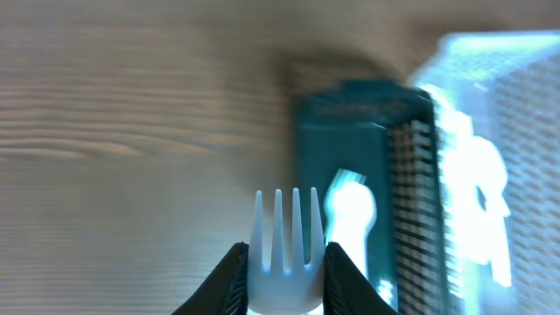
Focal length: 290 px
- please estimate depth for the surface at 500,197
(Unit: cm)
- Roughly 33.6 cm from the viewpoint.
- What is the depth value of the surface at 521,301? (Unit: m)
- That's 0.335 m.
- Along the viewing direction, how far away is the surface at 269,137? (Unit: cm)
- Approximately 31.7 cm.
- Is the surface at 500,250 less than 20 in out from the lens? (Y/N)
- Y.
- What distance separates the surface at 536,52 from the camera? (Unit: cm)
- It's roughly 34.1 cm from the lens.
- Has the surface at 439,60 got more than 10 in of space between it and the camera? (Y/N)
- Y.
